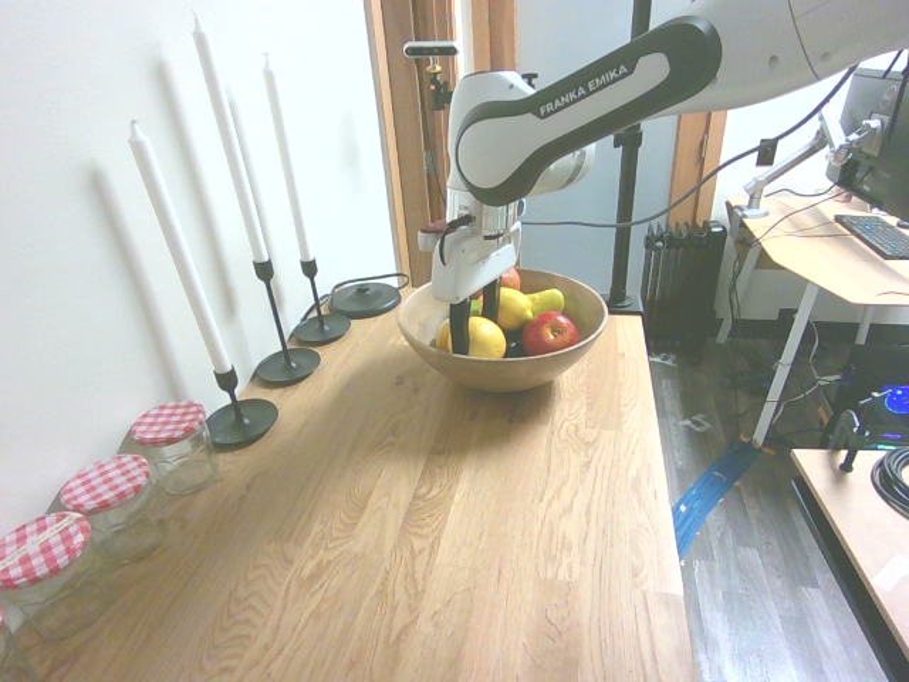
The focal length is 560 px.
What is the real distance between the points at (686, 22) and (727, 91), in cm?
6.5
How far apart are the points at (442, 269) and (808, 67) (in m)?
0.39
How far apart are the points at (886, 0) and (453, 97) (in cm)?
39.7
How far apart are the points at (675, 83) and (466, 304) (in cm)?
34.4
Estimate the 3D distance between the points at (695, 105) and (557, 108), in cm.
11.4
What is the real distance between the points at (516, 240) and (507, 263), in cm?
3.7
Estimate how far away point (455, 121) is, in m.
0.65
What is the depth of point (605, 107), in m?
0.48
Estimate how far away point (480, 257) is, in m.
0.71
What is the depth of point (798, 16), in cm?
41.8
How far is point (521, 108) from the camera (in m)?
0.51
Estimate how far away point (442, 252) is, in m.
0.64
